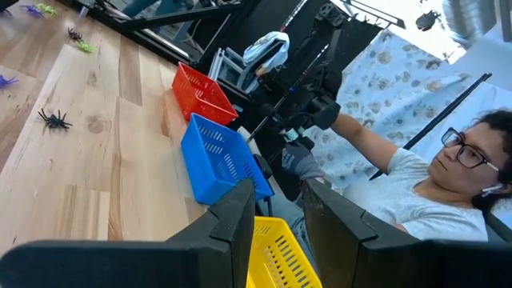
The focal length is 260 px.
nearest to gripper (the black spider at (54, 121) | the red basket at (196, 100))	the black spider
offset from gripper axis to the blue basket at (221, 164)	3.1 inches to the left and 5.4 inches down
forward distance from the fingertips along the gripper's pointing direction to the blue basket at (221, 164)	13.4 inches
